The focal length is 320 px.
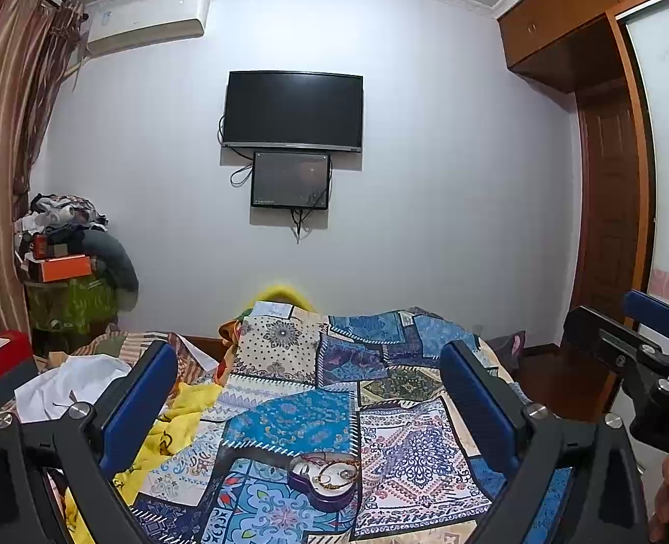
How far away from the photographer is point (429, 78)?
159.5cm

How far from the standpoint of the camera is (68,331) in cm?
115.7

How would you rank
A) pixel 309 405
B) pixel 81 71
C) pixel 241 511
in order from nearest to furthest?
1. pixel 241 511
2. pixel 309 405
3. pixel 81 71

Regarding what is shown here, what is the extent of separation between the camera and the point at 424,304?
185.5cm

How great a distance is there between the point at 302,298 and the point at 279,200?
558mm

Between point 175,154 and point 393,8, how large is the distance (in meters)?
1.655

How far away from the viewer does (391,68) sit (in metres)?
1.560

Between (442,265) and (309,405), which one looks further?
(442,265)

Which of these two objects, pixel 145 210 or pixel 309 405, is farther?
pixel 145 210

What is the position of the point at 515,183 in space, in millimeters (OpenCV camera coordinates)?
(1207, -558, 1776)

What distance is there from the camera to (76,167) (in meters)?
1.426

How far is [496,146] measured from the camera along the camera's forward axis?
171.7 centimetres

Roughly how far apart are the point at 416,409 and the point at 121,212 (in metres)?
1.820

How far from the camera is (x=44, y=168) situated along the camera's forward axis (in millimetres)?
1376

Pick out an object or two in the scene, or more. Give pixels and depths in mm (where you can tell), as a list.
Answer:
- purple heart-shaped jewelry box (324, 482): 366 mm
- wooden door (608, 211)
- TV (292, 111): 1487 mm
- red box (0, 360)
- patchwork bedspread (303, 416): 539 mm

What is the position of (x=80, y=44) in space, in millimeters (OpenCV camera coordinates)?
(-1770, -1596, 1219)

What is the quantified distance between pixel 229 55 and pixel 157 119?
22.27 inches

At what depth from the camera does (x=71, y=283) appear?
44.59 inches
